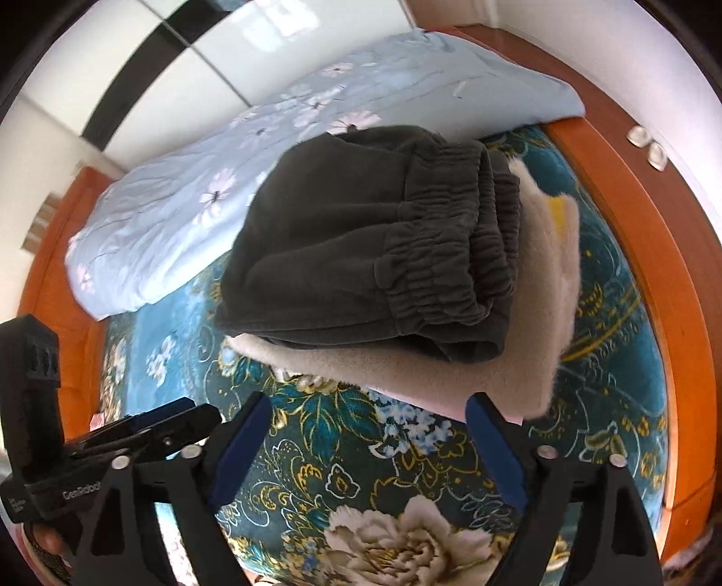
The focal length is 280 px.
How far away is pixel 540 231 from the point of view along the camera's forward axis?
0.553 feet

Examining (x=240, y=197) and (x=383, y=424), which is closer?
(x=383, y=424)

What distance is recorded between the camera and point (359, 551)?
295 millimetres

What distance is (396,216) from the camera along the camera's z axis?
0.144m

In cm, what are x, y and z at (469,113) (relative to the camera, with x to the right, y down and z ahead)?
(19.3, -37.3, 39.2)

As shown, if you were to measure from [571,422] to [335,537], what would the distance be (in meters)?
0.362

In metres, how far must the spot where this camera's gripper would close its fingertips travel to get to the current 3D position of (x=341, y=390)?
0.281

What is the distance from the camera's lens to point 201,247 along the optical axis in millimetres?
673

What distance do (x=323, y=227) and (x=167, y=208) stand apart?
1050 millimetres

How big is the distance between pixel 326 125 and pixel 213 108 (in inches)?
48.20

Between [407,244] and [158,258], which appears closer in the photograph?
[407,244]

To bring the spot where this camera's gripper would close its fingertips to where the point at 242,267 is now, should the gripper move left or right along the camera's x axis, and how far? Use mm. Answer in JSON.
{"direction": "left", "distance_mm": 98}

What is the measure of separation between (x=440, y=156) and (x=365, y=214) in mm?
60

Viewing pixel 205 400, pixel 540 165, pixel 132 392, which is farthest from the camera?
pixel 132 392

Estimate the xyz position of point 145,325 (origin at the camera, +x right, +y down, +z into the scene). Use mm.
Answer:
(-817, 41, 804)

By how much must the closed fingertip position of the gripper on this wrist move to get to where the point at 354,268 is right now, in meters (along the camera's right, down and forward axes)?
(-0.007, -0.060, 0.013)

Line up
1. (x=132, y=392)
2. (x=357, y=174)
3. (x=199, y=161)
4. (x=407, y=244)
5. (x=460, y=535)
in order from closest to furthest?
(x=407, y=244)
(x=357, y=174)
(x=460, y=535)
(x=132, y=392)
(x=199, y=161)

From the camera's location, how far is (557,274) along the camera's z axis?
158mm

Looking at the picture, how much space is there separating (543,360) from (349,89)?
2.728 feet

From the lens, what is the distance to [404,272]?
0.422 feet

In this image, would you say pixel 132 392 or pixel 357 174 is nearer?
pixel 357 174

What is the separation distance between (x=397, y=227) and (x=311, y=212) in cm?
7.1

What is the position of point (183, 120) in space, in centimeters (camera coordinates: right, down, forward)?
(-110.0, -117.8, 111.2)

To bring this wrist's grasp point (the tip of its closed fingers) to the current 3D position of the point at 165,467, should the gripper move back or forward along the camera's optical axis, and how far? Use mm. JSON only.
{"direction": "back", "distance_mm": 73}

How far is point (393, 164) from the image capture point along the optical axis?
0.158 m

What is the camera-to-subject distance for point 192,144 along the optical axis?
1014 millimetres

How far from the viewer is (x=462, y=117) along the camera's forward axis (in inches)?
15.64
